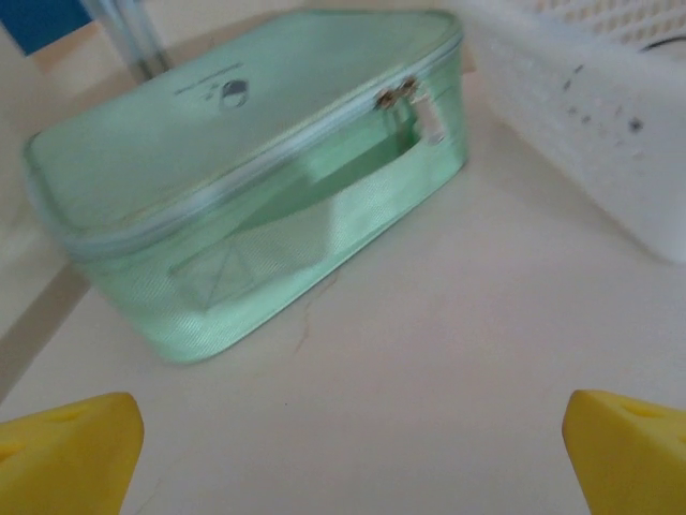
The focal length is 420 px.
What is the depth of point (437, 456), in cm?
16.0
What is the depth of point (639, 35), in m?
0.317
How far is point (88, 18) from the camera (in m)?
0.415
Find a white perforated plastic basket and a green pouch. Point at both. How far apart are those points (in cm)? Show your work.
White perforated plastic basket: pixel (584, 75), depth ≈ 15.5 cm
Green pouch: pixel (206, 195), depth ≈ 17.2 cm
Offset across the image ≈ 15.2 cm
Depth offset = 17.2 − 15.5 = 1.7 cm
Total distance = √(offset across the image² + depth offset²) = √(15.2² + 1.7²) = 15.3 cm
